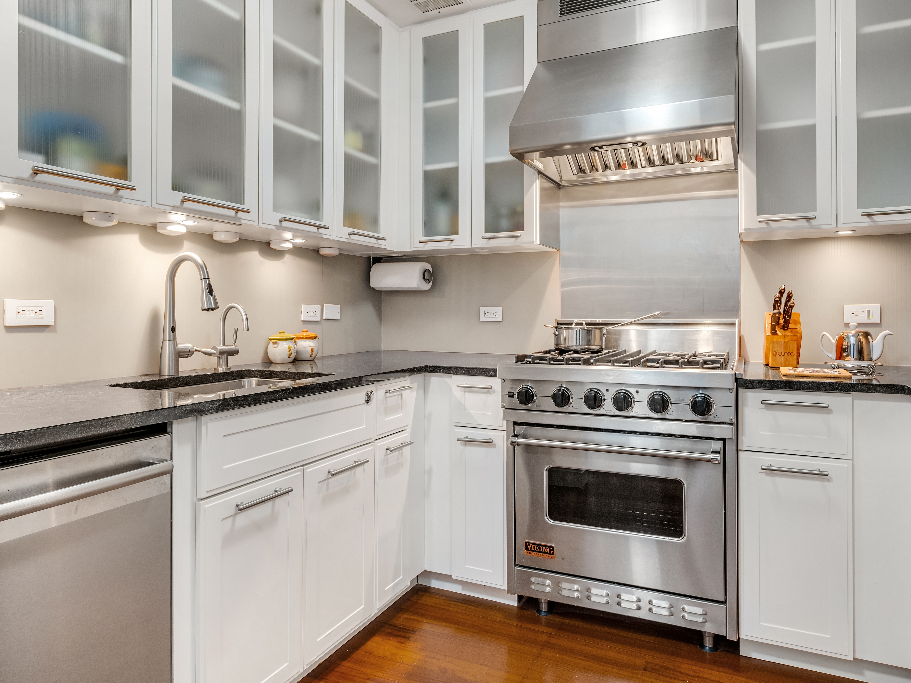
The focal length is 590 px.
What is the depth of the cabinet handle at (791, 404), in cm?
175.0
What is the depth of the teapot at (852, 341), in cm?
206.5
